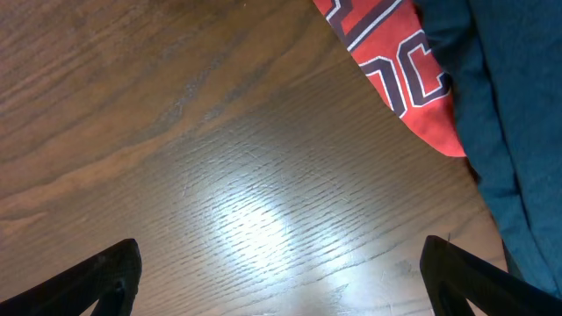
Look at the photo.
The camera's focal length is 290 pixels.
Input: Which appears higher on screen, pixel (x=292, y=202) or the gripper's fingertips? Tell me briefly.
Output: In the image, pixel (x=292, y=202) appears higher than the gripper's fingertips.
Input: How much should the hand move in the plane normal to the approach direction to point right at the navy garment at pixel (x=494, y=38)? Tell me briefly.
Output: Go 11.9 centimetres right and 6.6 centimetres up.
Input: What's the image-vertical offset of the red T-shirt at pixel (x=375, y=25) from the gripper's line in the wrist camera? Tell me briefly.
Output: Go 7.3 centimetres up.
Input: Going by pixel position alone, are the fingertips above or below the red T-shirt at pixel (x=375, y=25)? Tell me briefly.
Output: In the image, the fingertips are below the red T-shirt at pixel (x=375, y=25).
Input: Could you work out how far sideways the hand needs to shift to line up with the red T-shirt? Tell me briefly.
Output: It's 6.0 centimetres right.
